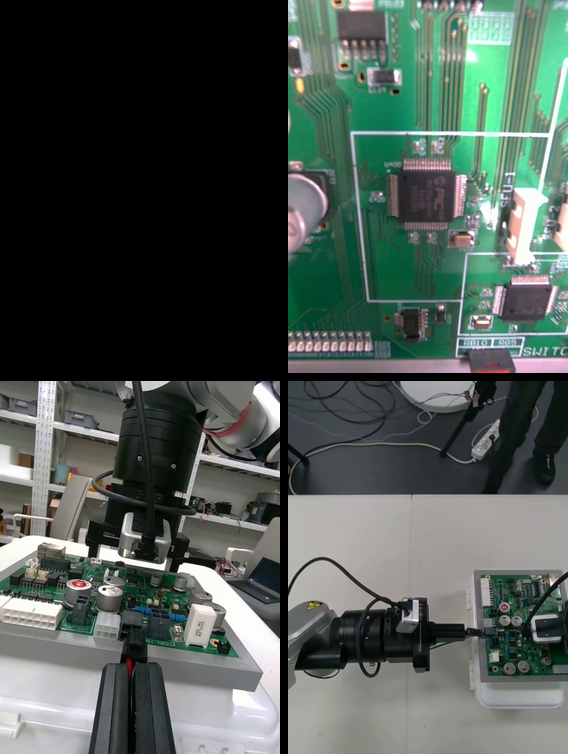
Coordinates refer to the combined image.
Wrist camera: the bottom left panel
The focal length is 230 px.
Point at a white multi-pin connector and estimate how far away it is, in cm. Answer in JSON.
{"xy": [30, 614], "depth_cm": 13.0}
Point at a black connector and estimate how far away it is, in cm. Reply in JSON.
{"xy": [130, 618], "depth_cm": 13.9}
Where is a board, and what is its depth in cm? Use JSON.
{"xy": [170, 605], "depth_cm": 19.1}
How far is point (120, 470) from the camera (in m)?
0.221
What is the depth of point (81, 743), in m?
0.153
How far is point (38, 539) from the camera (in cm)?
81.7
